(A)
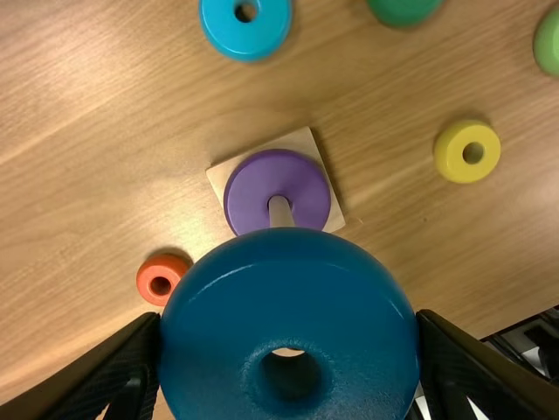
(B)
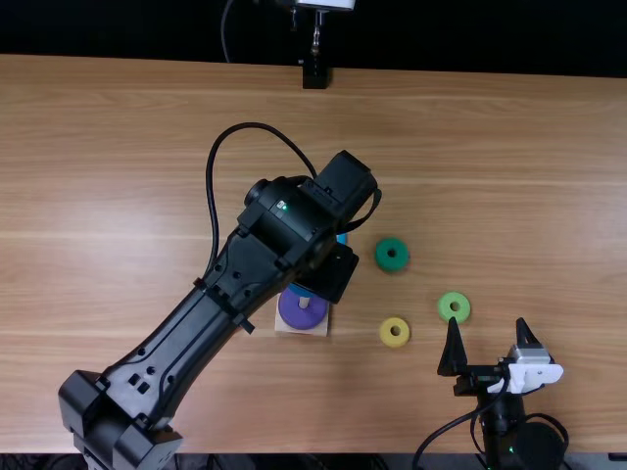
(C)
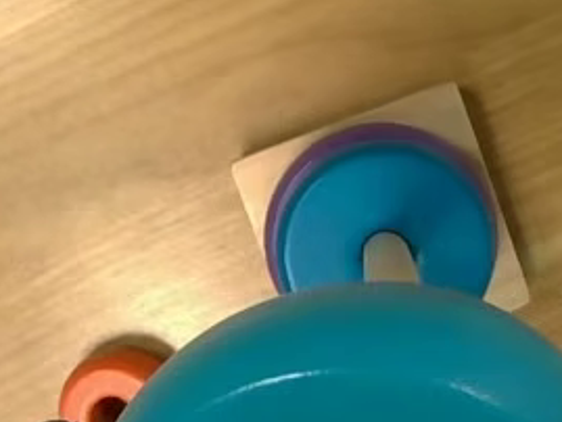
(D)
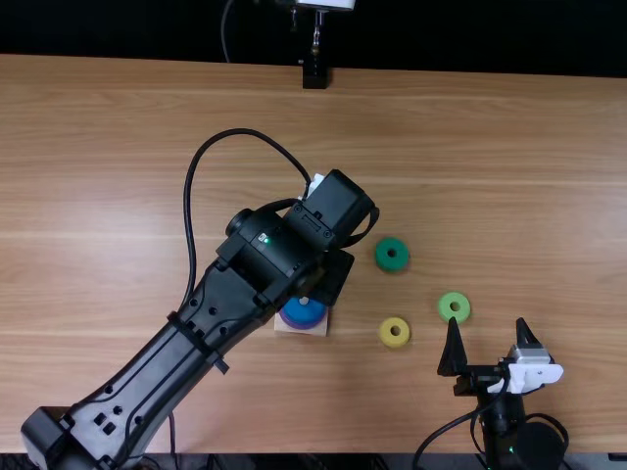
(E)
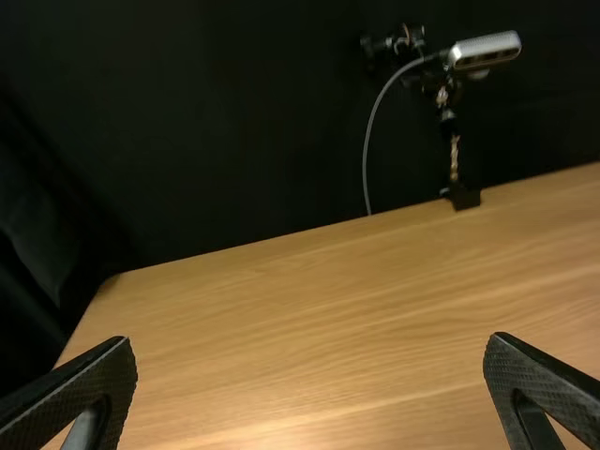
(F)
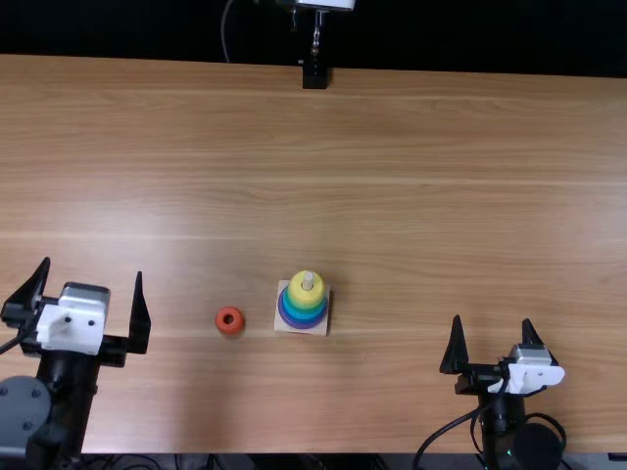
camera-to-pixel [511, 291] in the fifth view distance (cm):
46.5
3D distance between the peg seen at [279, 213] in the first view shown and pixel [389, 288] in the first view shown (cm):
12.9
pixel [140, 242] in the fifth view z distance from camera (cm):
76.8
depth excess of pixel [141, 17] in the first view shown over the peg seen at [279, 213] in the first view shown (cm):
3.6
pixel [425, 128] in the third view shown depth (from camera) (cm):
27.8
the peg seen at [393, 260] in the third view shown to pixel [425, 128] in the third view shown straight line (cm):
6.5
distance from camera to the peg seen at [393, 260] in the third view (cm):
23.2
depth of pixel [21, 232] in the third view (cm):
31.8
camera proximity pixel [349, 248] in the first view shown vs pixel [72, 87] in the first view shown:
pixel [349, 248] in the first view shown
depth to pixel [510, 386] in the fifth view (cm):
7.0
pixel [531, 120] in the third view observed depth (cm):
29.5
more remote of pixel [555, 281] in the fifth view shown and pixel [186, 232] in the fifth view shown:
pixel [186, 232] in the fifth view shown
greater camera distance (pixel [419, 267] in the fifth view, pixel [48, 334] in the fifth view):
pixel [48, 334] in the fifth view
